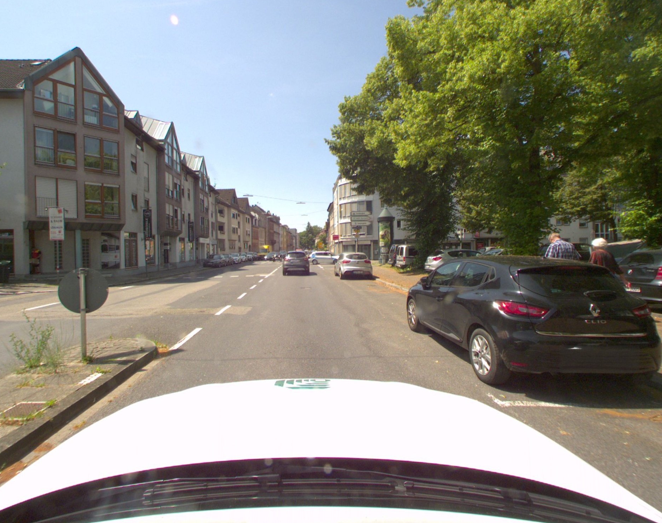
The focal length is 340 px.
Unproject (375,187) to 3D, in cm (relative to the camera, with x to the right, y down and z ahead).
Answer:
(254, -435, 2060)

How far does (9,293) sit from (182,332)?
12532 mm

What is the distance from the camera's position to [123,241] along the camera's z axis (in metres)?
22.0

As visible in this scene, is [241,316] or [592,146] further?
[592,146]

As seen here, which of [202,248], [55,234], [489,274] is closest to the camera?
[489,274]

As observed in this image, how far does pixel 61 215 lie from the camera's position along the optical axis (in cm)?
1581

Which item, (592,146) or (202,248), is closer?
(592,146)

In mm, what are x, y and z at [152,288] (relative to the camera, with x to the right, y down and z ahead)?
(-8206, 1225, 15051)

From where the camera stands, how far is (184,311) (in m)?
8.71

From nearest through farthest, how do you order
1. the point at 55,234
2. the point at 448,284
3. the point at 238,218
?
the point at 448,284 < the point at 55,234 < the point at 238,218

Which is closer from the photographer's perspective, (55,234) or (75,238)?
(55,234)

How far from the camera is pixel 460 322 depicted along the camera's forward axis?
15.3 ft

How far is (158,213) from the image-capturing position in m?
28.2

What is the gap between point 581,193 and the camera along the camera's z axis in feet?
118

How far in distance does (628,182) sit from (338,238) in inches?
1359

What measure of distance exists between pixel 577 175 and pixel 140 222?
2852cm

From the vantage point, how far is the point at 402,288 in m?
13.7

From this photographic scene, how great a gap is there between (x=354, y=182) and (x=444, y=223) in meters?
5.67

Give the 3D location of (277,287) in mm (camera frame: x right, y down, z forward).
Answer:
(-2376, 1109, 14835)

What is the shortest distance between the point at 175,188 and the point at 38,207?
16226mm

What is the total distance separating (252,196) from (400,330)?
39.7 m

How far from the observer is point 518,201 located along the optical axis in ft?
39.0

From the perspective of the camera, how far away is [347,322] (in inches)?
292
